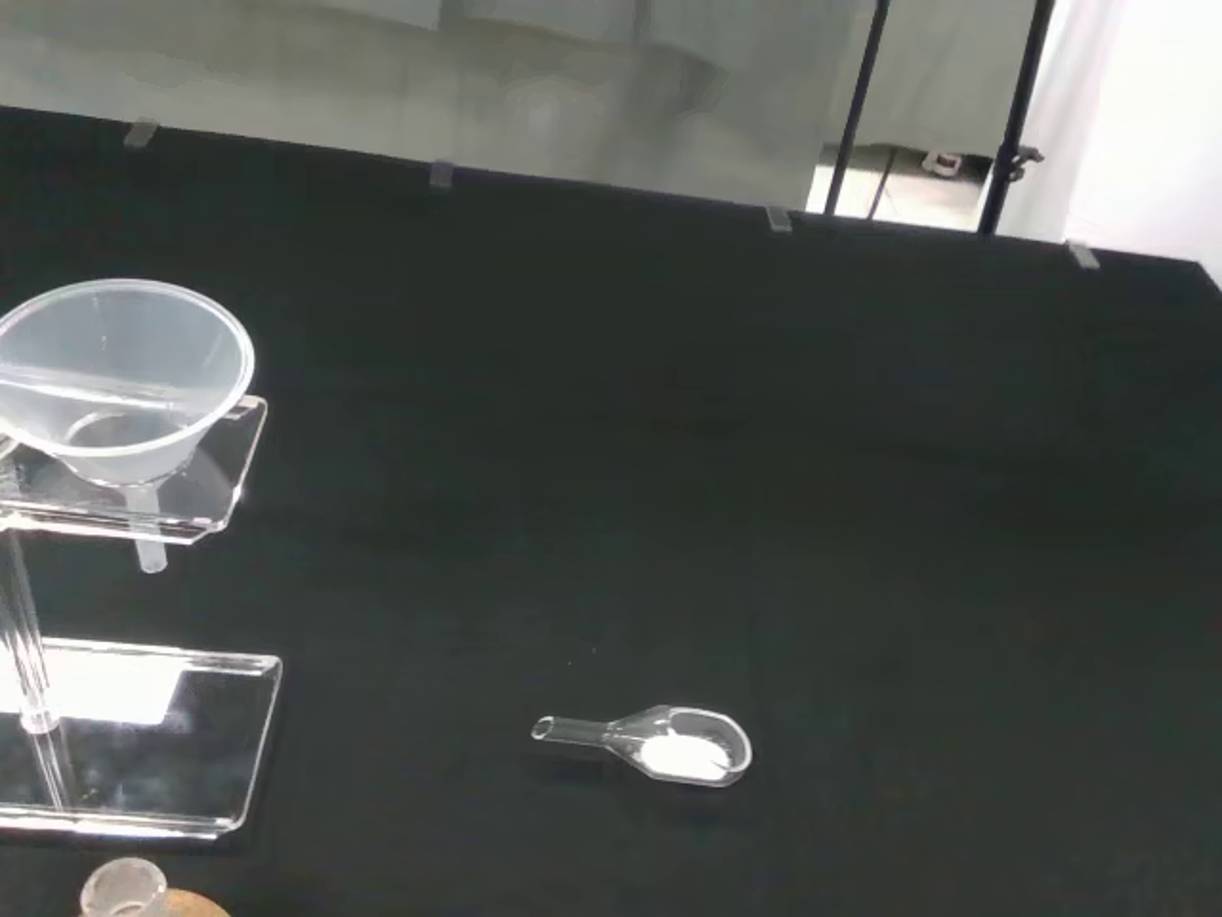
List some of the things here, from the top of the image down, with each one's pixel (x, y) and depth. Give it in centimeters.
- black metal pole: [995, 199]; 126.1 cm
- clear plastic funnel: [119, 381]; 43.7 cm
- clear glass tube: [20, 629]; 49.0 cm
- clear acrylic stand: [98, 738]; 53.7 cm
- clear glass scoop: [692, 746]; 57.9 cm

